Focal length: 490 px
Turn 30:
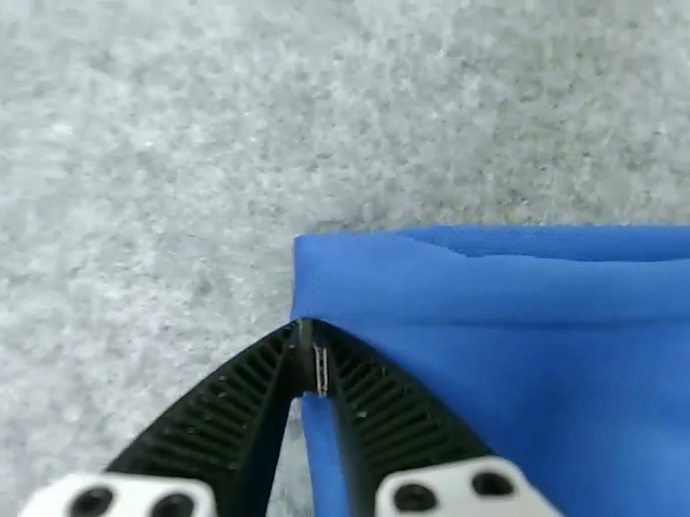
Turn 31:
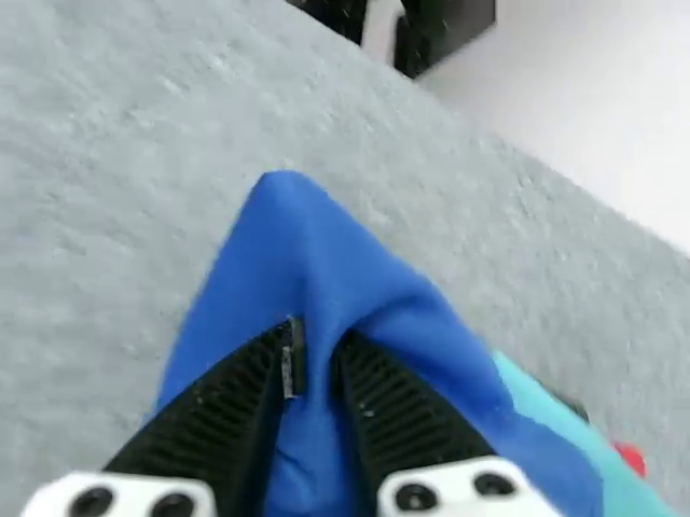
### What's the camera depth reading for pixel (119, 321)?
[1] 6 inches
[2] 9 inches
[2]

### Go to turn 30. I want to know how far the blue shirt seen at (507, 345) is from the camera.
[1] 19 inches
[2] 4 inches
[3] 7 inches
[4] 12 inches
[2]

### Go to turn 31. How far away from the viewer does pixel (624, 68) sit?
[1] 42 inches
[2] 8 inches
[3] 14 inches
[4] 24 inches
[4]

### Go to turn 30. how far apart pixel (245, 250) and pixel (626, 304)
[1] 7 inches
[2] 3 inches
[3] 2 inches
[2]

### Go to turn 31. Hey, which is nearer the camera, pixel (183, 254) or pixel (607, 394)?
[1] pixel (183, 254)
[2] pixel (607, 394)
[1]

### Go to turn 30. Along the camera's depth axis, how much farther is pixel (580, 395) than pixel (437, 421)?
1 inch

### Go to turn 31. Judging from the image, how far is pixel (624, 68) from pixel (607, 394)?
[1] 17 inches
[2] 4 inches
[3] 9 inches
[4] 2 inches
[1]

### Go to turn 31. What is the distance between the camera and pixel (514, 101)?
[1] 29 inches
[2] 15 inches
[1]

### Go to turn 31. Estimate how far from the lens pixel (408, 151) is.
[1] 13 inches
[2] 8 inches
[1]

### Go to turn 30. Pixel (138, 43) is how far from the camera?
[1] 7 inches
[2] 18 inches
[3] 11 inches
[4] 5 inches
[4]

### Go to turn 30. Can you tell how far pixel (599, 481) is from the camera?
5 inches

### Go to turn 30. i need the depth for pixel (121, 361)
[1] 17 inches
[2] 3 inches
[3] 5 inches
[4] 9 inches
[3]

